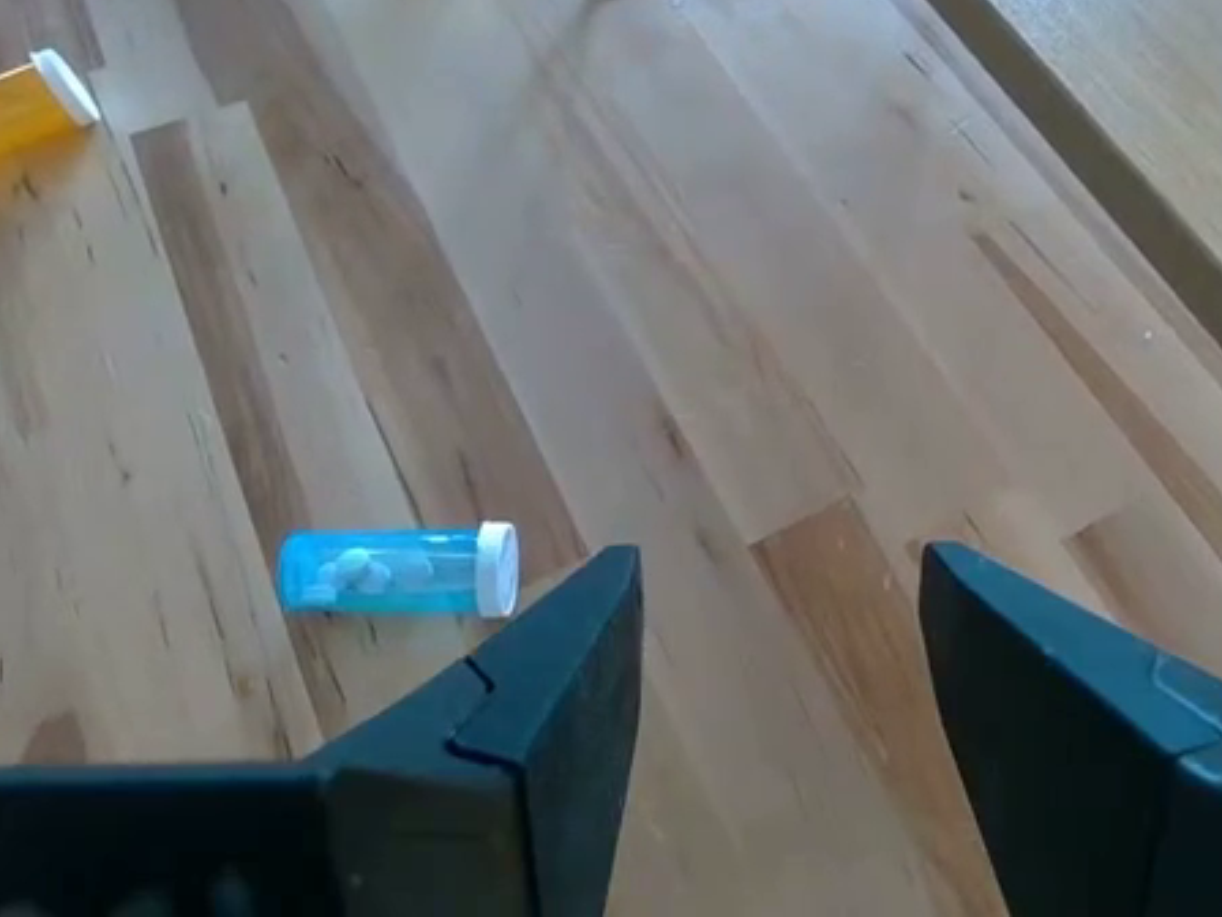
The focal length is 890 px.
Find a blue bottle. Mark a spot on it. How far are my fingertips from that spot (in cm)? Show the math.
Where the fingertips would meet: pixel (797, 579), depth: about 10.9 cm
Blue bottle: pixel (399, 569), depth: about 24.8 cm
Ahead = object depth - fingertip depth = 24.8 - 10.9 = 13.9 cm
Right of the fingertips: about -9.8 cm
Down from the fingertips: about 2.1 cm
Straight-line distance = sqrt(ahead^2 + right^2 + down^2) = sqrt(13.9^2 + (-9.8)^2 + 2.1^2) = 17.1 cm
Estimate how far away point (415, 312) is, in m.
0.304
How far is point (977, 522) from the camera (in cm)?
28.1
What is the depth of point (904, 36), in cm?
37.9
